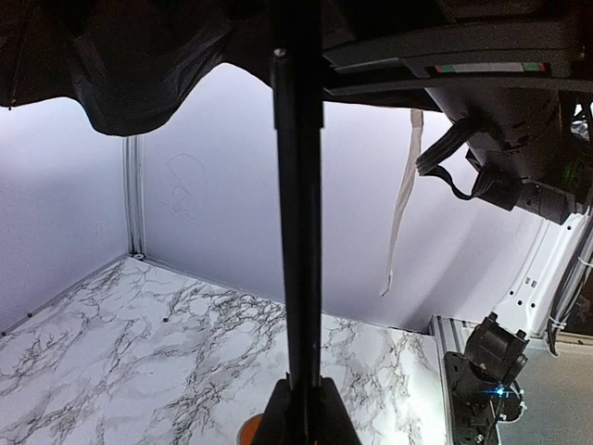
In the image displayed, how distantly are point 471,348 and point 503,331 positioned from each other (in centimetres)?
5.0

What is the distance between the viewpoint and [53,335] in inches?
15.42

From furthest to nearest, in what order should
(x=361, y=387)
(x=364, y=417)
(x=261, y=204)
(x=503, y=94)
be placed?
1. (x=261, y=204)
2. (x=361, y=387)
3. (x=364, y=417)
4. (x=503, y=94)

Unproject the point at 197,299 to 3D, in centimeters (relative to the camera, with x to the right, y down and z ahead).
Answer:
(-20.0, 13.6, 56.6)

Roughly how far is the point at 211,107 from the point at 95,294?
0.44 metres

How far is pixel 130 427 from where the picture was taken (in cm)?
29.2

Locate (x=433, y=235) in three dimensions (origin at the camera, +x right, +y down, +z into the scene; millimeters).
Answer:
(247, 12, 557)

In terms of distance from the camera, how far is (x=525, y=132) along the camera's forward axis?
0.10 m

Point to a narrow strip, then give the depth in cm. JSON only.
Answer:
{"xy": [482, 68], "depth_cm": 6.0}

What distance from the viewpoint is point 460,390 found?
38.4cm

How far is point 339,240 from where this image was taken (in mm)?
606

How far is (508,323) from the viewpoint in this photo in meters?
0.33

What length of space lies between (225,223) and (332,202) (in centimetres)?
23.6

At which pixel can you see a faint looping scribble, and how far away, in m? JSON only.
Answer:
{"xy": [183, 185], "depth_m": 0.657}

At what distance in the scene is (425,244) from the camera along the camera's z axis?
56.7 centimetres

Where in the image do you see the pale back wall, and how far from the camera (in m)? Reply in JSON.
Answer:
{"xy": [241, 241], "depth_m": 0.664}

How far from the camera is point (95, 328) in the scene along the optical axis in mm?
436

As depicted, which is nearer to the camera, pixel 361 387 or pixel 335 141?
pixel 361 387

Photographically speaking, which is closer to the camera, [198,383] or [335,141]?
[198,383]

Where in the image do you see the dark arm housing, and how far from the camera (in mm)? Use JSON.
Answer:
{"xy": [519, 120], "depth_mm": 92}

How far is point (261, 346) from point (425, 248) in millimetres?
350
